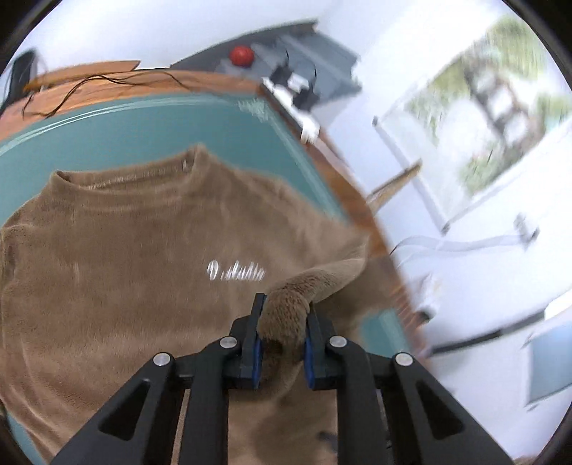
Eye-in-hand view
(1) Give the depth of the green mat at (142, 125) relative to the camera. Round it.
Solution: 11 inches
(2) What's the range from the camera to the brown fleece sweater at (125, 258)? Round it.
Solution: 7 inches
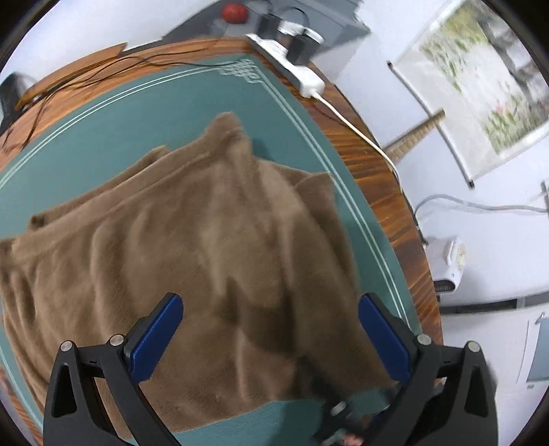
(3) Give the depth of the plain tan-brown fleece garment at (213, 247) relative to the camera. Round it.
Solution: 8 inches
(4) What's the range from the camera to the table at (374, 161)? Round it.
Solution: 15 inches
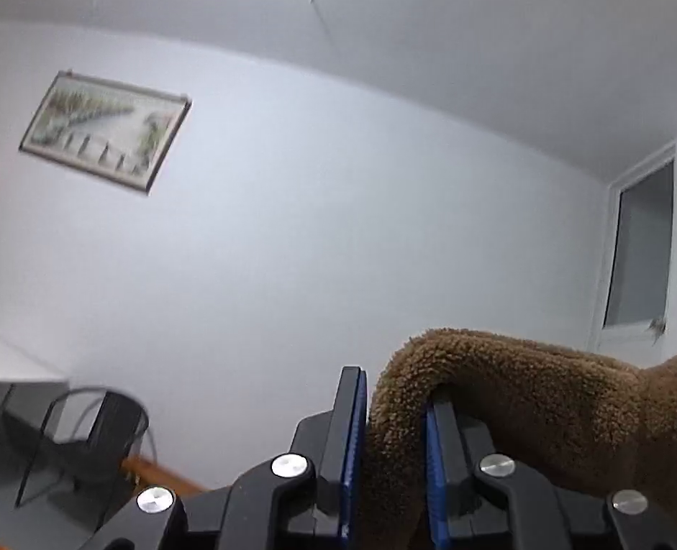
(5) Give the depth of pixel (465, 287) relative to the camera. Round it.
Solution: 97 inches
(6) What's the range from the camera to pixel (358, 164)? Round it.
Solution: 101 inches
